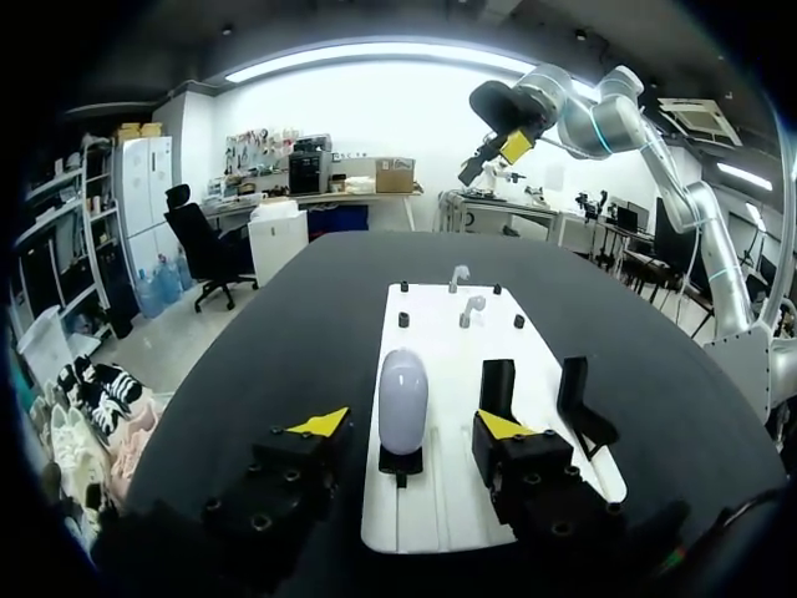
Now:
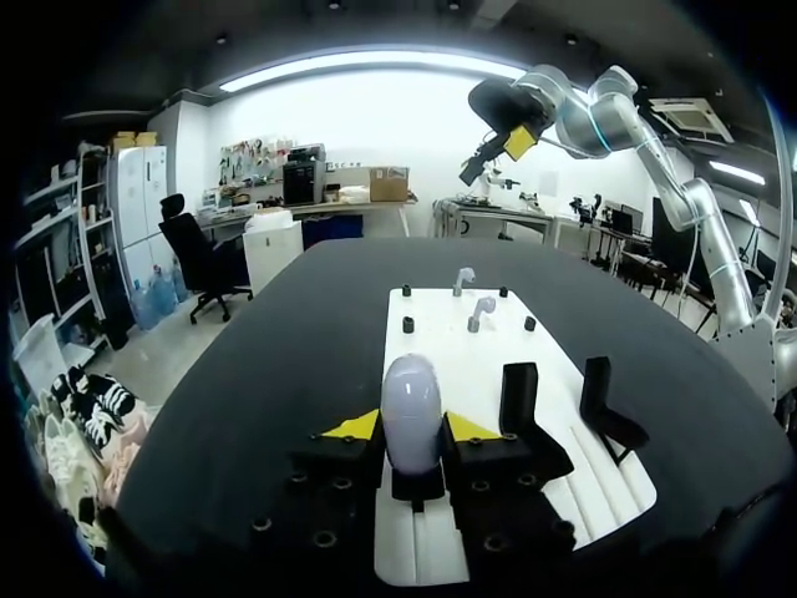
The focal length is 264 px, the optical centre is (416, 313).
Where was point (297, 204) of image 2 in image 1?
[302, 194]
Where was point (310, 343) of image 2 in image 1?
[313, 334]
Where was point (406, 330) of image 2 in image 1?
[402, 325]
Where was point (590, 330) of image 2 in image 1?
[580, 329]
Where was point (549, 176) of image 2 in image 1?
[556, 170]
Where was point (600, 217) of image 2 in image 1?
[606, 213]
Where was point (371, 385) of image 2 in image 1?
[367, 376]
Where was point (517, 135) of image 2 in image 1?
[513, 139]
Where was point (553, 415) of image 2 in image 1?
[532, 409]
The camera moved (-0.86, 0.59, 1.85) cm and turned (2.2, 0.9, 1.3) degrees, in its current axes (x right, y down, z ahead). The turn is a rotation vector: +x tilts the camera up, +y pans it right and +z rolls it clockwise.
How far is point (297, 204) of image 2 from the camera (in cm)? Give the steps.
In image 1: (302, 194)
Lens distortion: too large to triangulate
Depth by eye ~ 233.2 cm
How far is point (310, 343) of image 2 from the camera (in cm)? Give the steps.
In image 1: (313, 334)
Lens distortion: small
With the camera's turn undone = (313, 334) rotated by (-2.2, -0.9, -1.3) degrees = (308, 347)
Parallax in y = 347 - 343 = 4 px, too small to triangulate
Depth by eye ~ 23.2 cm
